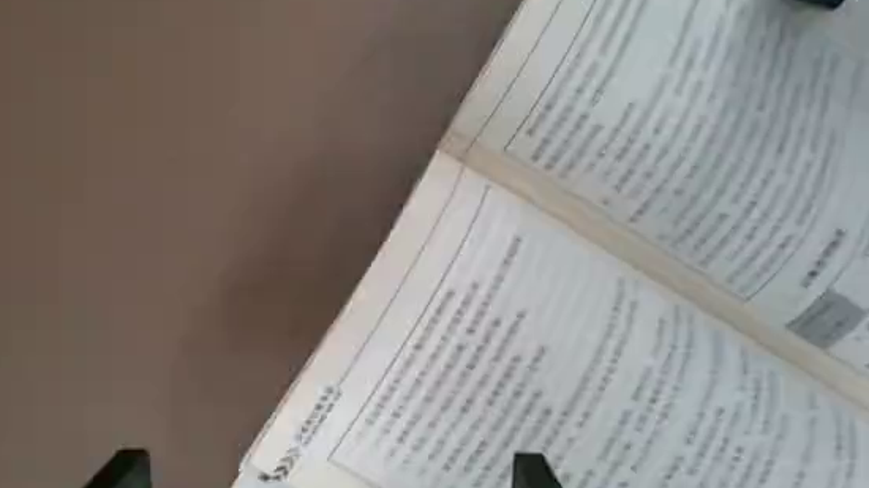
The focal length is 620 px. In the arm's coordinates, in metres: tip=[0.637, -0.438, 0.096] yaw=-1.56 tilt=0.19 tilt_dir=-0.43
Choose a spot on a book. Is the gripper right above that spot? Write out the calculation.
Book: pixel (618, 285)
Going straight down, the gripper lands at: (333, 412)
Gap right in the image ~ 0.111 m
Gap up in the image ~ 0.046 m
Image right, in the arm's axes = (cos(yaw), sin(yaw)) = (cos(-1.56), sin(-1.56)) = (0.011, -1.000)
Image up, in the arm's axes = (-sin(yaw), cos(yaw)) = (1.000, 0.011)
Move = gap right * image right + gap up * image up = 0.111 * (0.011, -1.000) + 0.046 * (1.000, 0.011) = (0.047, -0.110) m
New position = tip + move = (0.637, -0.438) + (0.047, -0.110) = (0.684, -0.548) m
Distance to move = sqrt(0.047**2 + (-0.110)**2) = 0.120 m
Lined up (within 0.02 m)? 0.120 >= 0.02, so no
